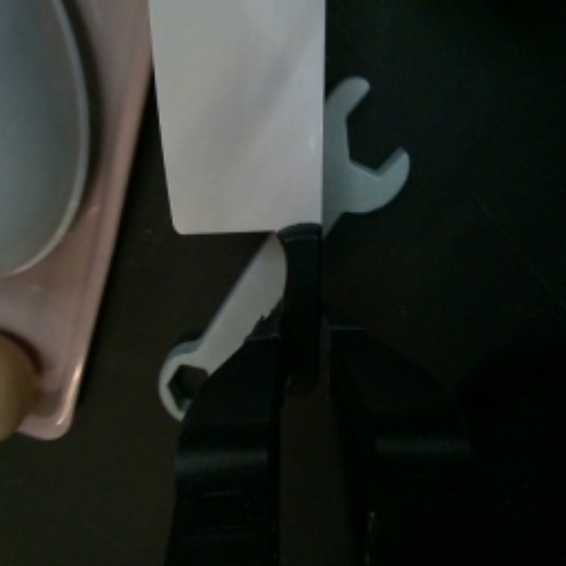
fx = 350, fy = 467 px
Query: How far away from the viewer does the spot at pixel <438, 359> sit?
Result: about 170 mm
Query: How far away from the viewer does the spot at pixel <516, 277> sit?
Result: about 155 mm
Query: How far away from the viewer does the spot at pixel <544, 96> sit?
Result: about 133 mm
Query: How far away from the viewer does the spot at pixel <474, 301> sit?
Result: about 160 mm
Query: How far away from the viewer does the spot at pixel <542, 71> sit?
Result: about 130 mm
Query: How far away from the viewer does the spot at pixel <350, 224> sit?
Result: about 153 mm
